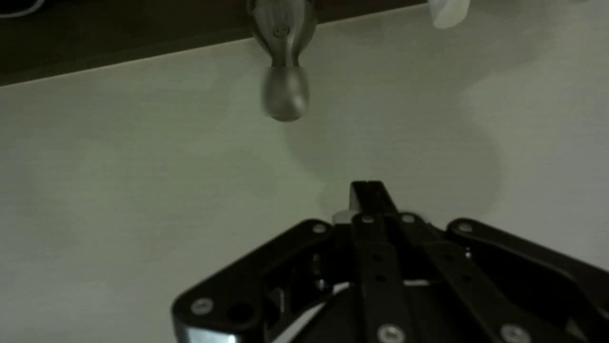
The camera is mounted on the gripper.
Depth check: which is nearer the camera, the spot at (77, 205) or the spot at (589, 229)?

The spot at (589, 229)

Depth check: which is nearer the camera, the spot at (57, 119) or the spot at (568, 115)?

The spot at (568, 115)

What depth does the camera see the wall at (166, 190) at?

390 mm

What distance is there between the wall at (166, 190) and the spot at (519, 230)?

374 mm

